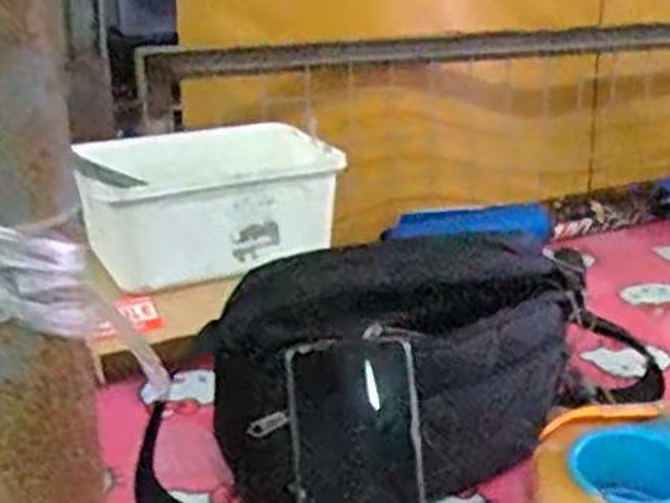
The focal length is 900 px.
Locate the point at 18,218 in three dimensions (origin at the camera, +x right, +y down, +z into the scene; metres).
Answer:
(-0.140, -0.014, 0.401)

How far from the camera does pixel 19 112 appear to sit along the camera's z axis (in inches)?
14.92

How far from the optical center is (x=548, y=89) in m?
1.26

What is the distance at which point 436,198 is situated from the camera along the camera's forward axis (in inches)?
50.38

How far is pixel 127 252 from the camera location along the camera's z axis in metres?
0.78

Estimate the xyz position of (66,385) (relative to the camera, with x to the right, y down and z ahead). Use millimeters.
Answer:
(-126, 63, 424)

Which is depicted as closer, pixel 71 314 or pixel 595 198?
pixel 71 314

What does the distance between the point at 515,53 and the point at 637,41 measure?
195mm

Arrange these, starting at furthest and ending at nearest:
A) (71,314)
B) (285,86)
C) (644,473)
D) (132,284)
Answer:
(285,86)
(132,284)
(644,473)
(71,314)

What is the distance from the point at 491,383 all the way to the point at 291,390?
0.512 feet

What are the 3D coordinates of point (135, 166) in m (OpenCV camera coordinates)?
(-0.185, -0.079, 0.841)

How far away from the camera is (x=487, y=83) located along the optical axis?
122.7 cm

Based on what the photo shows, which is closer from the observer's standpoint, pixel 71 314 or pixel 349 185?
pixel 71 314

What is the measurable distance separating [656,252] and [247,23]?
0.58 m

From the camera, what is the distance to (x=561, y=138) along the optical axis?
1.31 meters

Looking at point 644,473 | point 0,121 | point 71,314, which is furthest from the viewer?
point 644,473

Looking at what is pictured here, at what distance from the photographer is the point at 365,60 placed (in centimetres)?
113.4

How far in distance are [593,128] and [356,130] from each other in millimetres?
377

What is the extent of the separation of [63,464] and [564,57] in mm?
996

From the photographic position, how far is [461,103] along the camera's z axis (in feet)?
4.02

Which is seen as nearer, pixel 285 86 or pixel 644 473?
pixel 644 473

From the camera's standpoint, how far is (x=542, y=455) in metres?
0.61

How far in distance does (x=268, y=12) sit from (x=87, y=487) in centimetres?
83.9
